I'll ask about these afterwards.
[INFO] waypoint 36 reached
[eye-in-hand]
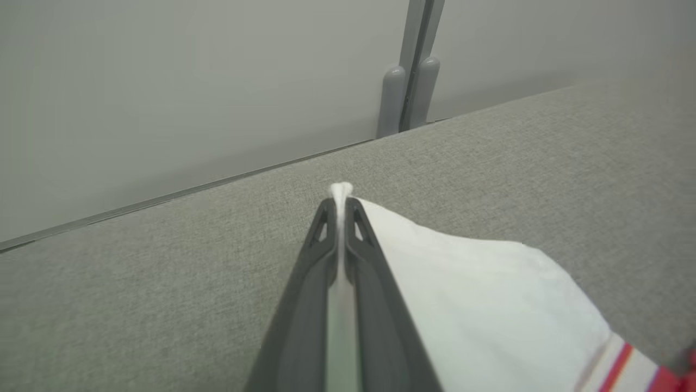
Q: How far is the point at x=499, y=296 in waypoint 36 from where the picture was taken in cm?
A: 13.2 cm
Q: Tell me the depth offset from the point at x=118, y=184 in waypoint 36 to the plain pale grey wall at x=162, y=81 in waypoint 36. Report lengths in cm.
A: -9.0 cm
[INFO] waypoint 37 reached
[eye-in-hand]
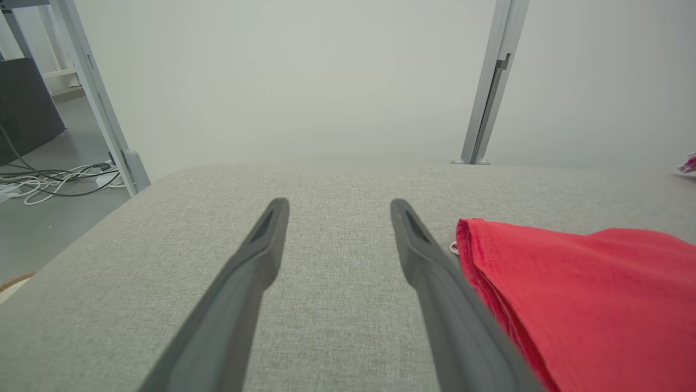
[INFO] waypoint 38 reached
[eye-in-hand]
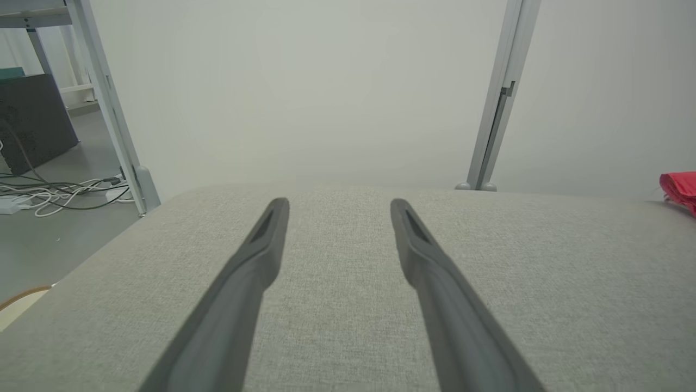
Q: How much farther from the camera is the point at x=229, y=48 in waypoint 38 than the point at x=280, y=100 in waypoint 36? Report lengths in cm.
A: 22.0 cm
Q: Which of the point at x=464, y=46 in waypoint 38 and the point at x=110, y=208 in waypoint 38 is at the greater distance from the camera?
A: The point at x=110, y=208 in waypoint 38
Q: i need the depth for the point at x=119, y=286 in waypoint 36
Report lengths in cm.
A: 15.1 cm
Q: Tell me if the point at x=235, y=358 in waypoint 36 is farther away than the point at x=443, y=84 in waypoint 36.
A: Nope
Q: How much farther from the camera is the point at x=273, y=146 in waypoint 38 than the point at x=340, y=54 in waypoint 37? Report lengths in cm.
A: 13.1 cm
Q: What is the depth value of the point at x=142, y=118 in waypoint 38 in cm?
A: 77.4 cm
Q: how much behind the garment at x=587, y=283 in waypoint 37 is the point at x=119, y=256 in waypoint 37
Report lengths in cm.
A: 7.6 cm
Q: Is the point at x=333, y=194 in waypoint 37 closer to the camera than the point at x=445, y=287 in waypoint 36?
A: Nope
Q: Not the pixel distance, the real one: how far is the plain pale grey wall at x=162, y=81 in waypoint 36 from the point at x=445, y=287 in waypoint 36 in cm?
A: 39.1 cm
